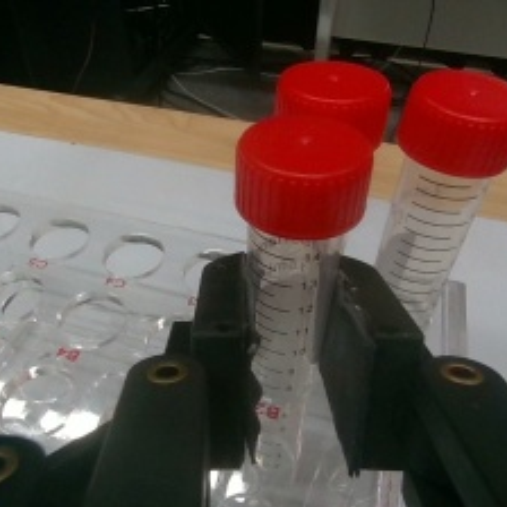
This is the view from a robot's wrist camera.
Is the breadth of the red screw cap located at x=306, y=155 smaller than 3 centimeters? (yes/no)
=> Yes
